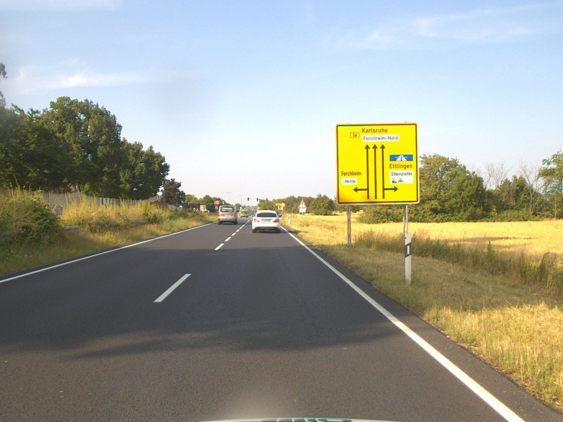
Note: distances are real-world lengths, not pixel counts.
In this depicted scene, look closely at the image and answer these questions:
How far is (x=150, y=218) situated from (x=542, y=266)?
31.1m

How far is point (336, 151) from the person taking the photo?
2385 centimetres

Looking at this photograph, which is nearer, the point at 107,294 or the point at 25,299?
the point at 25,299

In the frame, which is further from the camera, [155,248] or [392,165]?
[392,165]

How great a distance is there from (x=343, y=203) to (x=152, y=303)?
15568mm

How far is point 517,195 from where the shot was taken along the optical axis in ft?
226

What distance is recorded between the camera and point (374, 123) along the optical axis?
23898 millimetres

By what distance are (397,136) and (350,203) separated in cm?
330

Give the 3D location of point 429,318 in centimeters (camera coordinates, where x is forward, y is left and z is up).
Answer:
(819, -213, -148)

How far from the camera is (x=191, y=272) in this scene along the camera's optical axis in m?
13.5

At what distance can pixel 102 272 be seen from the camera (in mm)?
13226

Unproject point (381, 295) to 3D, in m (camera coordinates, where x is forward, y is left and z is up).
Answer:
(10.17, -1.79, -1.44)

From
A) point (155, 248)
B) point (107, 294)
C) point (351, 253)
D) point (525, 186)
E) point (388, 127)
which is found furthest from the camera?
point (525, 186)

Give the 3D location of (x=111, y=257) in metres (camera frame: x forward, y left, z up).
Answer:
(17.43, 5.22, -1.37)

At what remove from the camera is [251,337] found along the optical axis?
6793 mm

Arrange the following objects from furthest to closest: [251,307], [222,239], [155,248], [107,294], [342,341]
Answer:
[222,239], [155,248], [107,294], [251,307], [342,341]

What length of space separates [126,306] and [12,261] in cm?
704

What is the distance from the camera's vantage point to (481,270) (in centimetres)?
1610

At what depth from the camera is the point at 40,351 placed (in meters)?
5.92

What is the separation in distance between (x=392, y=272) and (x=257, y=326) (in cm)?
686

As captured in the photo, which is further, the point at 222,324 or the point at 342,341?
the point at 222,324

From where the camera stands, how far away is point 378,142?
2390cm

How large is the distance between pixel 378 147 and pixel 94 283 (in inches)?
602
